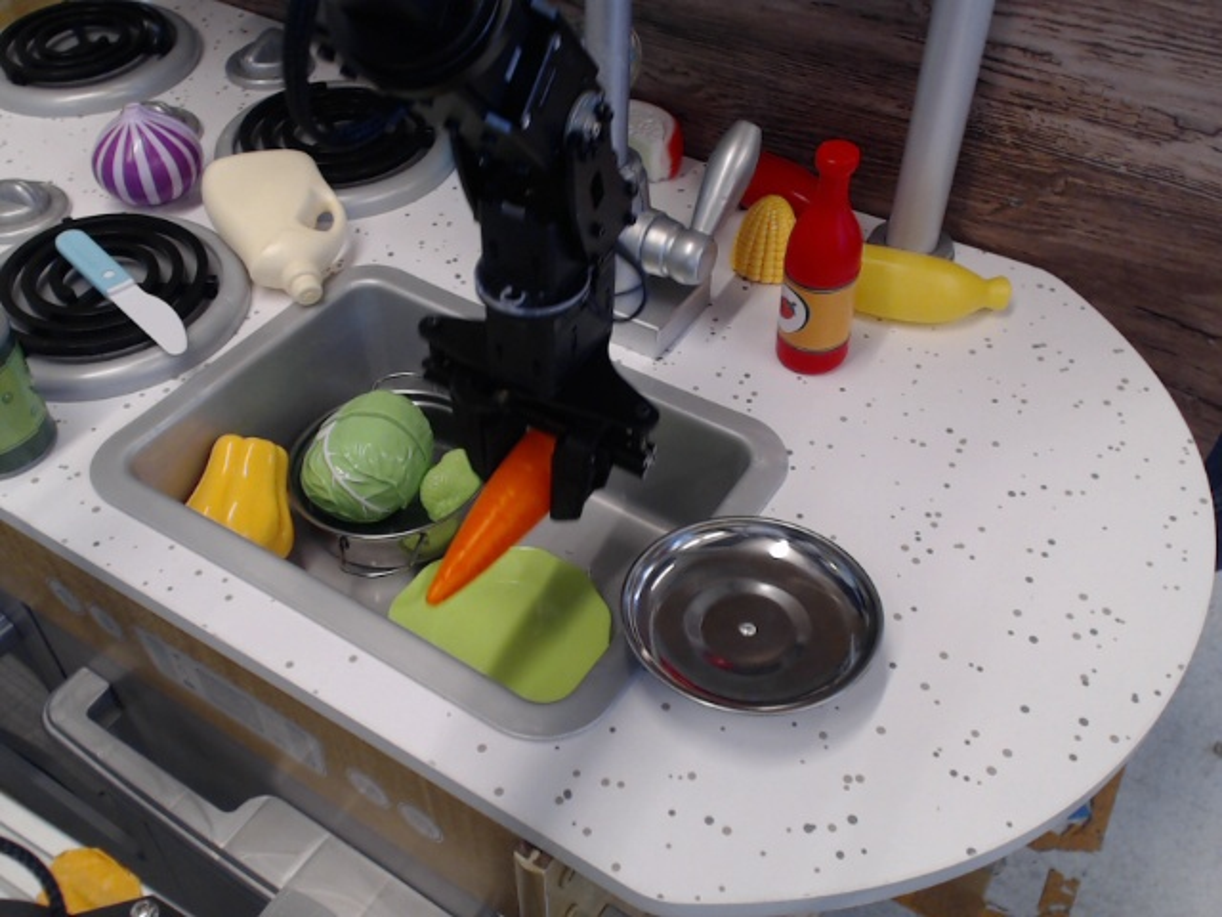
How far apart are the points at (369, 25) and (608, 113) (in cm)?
10.2
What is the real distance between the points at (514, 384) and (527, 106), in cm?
13.4
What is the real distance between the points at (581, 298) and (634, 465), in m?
0.07
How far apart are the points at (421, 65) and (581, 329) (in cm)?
16.4
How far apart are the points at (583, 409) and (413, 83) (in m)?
0.17
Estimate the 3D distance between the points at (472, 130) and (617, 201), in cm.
7.6
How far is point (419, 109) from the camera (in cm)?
31.9
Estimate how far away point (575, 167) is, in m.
0.34
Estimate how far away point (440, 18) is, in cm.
25.5
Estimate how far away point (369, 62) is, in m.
0.27
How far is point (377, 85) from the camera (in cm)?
27.4
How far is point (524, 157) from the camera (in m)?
0.33
